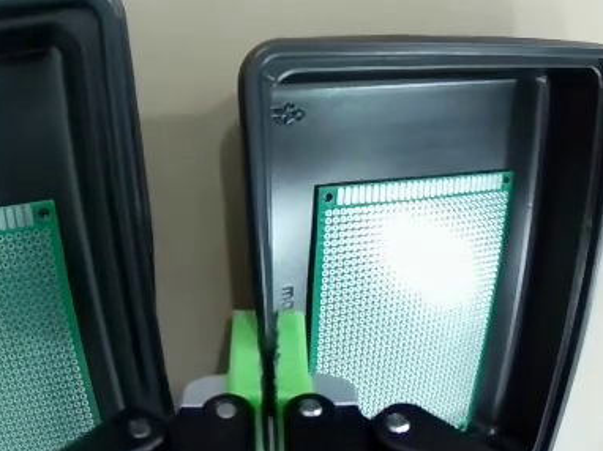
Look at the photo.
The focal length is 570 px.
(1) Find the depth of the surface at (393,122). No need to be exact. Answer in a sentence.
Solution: Seen from the camera, the surface at (393,122) lies at a depth of 6 inches.
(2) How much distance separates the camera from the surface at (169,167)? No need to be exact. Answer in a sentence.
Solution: The z-distance from the camera to the surface at (169,167) is 6 inches.
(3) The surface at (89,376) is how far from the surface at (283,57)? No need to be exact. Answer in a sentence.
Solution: A string stretched from the surface at (283,57) to the surface at (89,376) would measure 4 inches.
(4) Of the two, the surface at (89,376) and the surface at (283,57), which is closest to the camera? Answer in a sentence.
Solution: When the surface at (89,376) and the surface at (283,57) are compared by distance to the camera, the closer is the surface at (283,57).
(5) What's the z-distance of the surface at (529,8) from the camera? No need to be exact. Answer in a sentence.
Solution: The depth of the surface at (529,8) is 8 inches.
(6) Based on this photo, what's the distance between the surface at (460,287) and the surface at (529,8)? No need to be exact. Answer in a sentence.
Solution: The Euclidean distance from the surface at (460,287) to the surface at (529,8) measures 4 inches.
